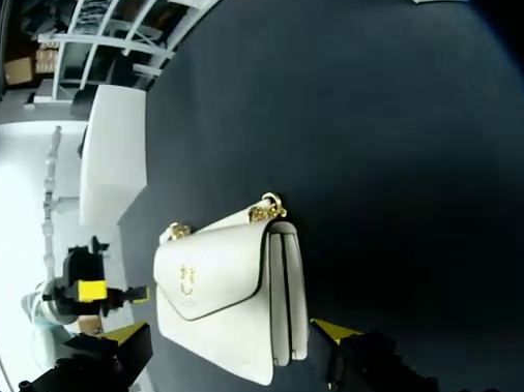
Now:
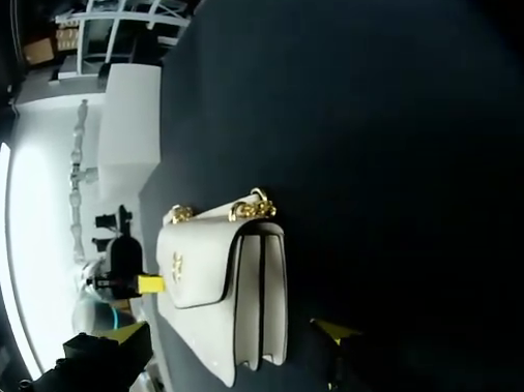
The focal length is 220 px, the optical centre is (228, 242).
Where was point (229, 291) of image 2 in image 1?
[262, 285]
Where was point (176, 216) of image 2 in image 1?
[175, 233]
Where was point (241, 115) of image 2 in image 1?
[243, 132]
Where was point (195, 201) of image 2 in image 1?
[190, 219]
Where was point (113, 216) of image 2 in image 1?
[86, 247]
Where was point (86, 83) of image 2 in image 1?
[60, 109]
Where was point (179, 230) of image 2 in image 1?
[186, 241]
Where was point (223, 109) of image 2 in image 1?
[222, 127]
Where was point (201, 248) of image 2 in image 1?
[220, 253]
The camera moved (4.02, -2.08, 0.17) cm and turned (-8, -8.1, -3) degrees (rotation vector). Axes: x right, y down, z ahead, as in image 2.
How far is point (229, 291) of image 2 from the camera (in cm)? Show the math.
Same point in image 1: (262, 285)
Lens distortion: small
Corrected for the turn = (262, 285) rotated by (8, 8.1, 3) degrees = (292, 257)
Parallax in x = 292 - 229 = 63 px
Pixels from centre = 292 - 228 = 64 px
Depth = (focal length × move right - pixels from centre × move ahead) / parallax = (220 × 4.02 - 64 × 0.17) / 63 = (884.4 - 10.88) / 63 = 873.52 / 63 = 13.9 cm
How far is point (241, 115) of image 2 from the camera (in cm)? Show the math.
Same point in image 1: (243, 132)
Lens distortion: too large to triangulate
Estimated depth ≈ 19.6 cm
